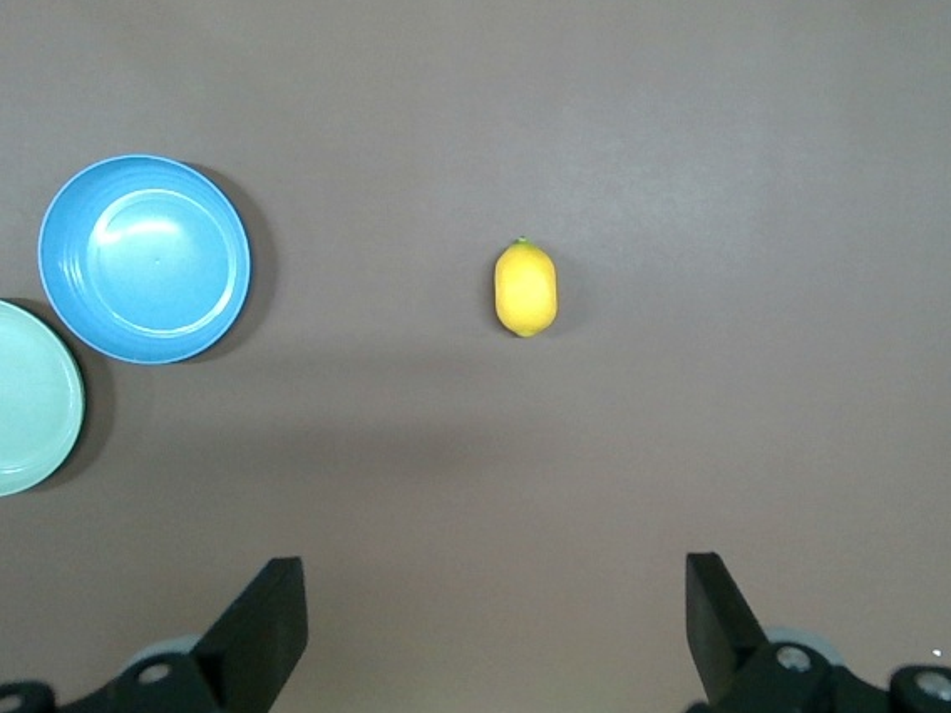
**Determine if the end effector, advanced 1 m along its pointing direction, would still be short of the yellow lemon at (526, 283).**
no

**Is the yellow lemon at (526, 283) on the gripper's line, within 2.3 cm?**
no

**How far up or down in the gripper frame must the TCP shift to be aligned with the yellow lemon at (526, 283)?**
up: 0.050 m

